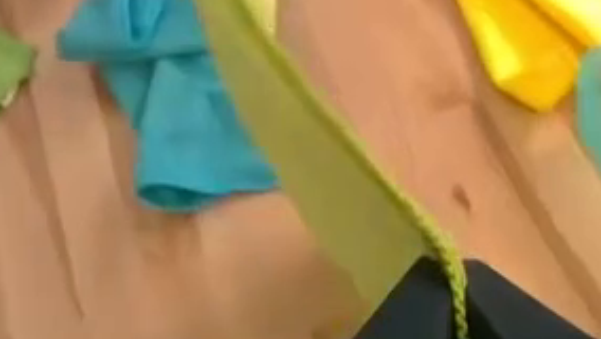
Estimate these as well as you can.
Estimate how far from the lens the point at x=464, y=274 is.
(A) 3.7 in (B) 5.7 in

(A)

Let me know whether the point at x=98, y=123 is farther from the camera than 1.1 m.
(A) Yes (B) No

(B)

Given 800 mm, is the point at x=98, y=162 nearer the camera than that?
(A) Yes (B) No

(A)

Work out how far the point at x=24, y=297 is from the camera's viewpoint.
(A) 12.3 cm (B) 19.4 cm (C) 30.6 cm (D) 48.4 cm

(D)

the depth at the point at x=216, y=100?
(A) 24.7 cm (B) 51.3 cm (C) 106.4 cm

(B)

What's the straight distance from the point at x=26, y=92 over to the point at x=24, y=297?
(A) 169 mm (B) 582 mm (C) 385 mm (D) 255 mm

(A)

